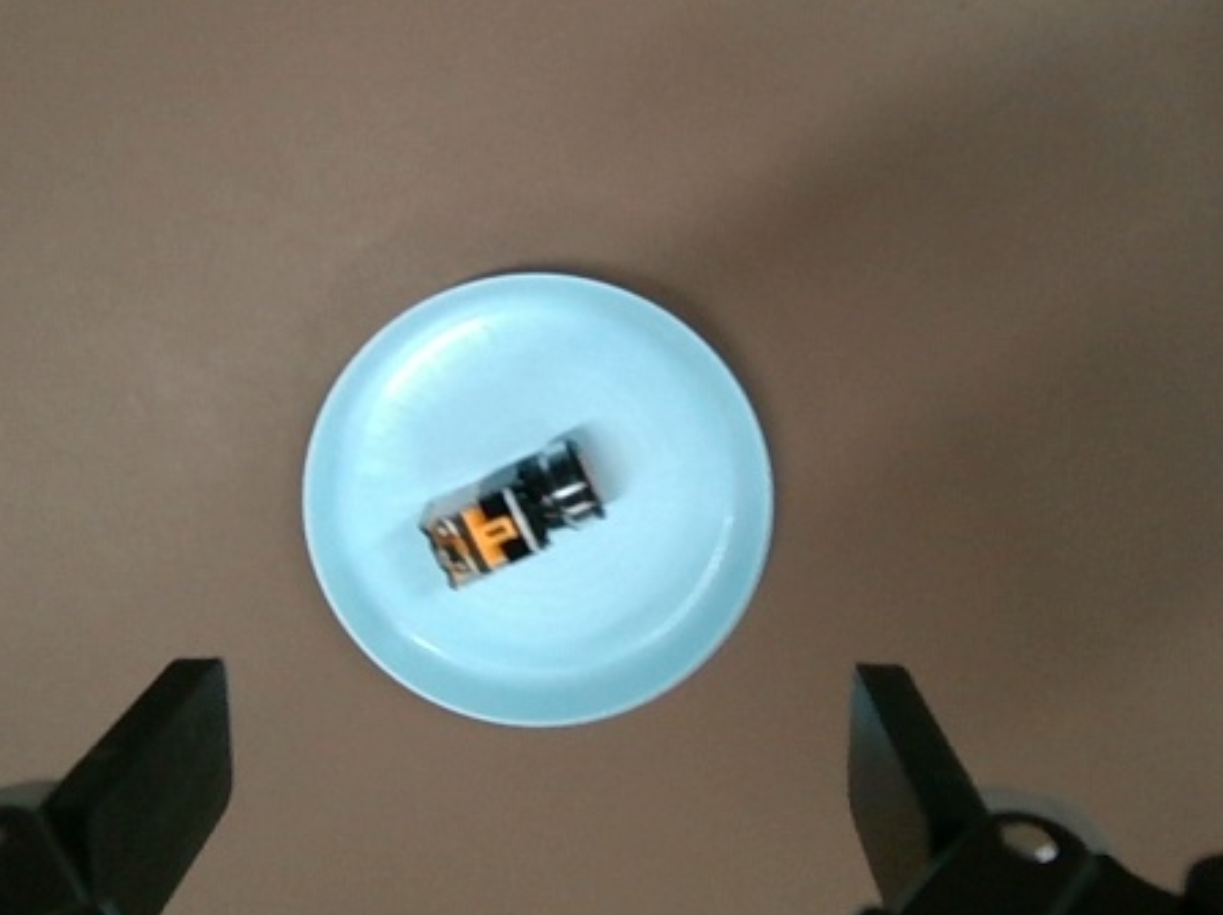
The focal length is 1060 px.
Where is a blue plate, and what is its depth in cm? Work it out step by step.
Position in the image: (510, 363)
Edges: (306, 501), (769, 501)
Apparent size = 769 - 306 = 463 px
True size ≈ 18.4 cm
Distance from the camera = focal length * true size / apparent size = 1060 * 18.4 / 463 = 42.1 cm
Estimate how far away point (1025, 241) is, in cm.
42.6
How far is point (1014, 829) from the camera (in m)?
0.11
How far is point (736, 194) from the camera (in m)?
0.42
